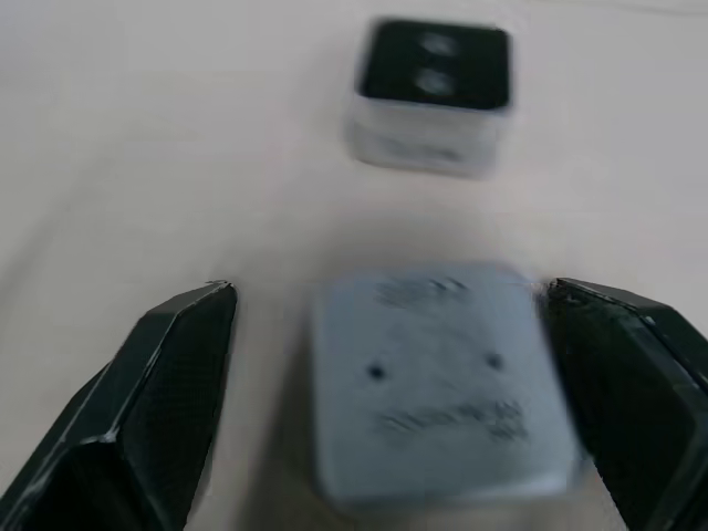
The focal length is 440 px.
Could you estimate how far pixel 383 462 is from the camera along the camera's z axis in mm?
73

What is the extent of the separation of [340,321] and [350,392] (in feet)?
0.046

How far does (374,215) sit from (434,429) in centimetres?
6.3

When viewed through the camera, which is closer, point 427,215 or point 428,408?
point 428,408

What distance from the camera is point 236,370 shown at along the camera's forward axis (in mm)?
95

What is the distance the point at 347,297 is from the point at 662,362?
0.173ft

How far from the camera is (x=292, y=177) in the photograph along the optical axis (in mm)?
130

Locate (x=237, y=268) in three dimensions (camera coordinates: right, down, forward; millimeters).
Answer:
(-28, 1, 112)

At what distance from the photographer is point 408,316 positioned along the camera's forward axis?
0.086 metres

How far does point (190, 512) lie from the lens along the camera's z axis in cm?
8.0

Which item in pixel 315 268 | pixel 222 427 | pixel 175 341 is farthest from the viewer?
pixel 315 268

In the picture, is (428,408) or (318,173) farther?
(318,173)

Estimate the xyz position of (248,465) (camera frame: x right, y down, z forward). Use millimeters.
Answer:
(-19, 39, 86)

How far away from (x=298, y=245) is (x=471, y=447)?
0.065 metres

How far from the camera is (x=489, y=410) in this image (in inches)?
3.01

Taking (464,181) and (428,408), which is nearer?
(428,408)

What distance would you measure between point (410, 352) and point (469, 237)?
46 mm

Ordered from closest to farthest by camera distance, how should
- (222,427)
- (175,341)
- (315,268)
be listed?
(175,341), (222,427), (315,268)

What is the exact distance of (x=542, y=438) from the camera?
7.4 centimetres

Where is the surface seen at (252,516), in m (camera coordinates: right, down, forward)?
(-0.018, 0.047, 0.082)

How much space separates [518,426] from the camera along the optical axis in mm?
75

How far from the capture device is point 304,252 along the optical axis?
0.373ft
